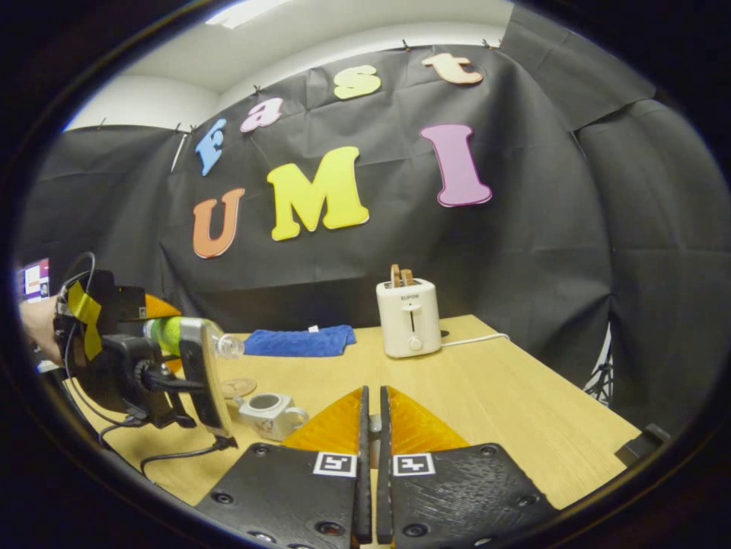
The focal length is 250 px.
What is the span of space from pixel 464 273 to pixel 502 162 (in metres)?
0.408

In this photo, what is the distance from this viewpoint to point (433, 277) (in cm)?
72.3

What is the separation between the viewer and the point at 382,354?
540mm

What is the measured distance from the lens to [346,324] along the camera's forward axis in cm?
80.5

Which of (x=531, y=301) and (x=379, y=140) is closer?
(x=531, y=301)

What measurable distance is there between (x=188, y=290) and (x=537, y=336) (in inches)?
56.06

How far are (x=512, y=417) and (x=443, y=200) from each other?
24.53 inches

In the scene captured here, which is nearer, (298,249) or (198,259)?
(298,249)

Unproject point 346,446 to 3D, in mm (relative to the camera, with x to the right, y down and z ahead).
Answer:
(-8, 75, 75)

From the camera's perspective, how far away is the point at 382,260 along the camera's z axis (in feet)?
2.441

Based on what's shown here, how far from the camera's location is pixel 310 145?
2.681ft

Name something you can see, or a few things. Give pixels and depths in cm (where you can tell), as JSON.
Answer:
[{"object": "white toaster", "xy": [409, 316], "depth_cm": 48.6}, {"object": "white teapot", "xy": [269, 411], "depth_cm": 23.1}, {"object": "bottle", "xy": [173, 334]}, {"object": "wooden table", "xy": [497, 396], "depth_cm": 27.5}, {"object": "blue cloth", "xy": [299, 340], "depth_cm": 66.8}]

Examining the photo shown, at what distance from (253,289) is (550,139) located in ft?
3.917

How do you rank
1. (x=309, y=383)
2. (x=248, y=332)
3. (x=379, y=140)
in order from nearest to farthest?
(x=309, y=383) → (x=379, y=140) → (x=248, y=332)

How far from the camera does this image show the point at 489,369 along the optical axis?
1.209 ft

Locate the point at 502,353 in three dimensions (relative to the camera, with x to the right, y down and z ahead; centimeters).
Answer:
(27.5, 17.1, 42.1)

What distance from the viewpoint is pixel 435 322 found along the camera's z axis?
1.622ft

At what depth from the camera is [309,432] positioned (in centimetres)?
8.4
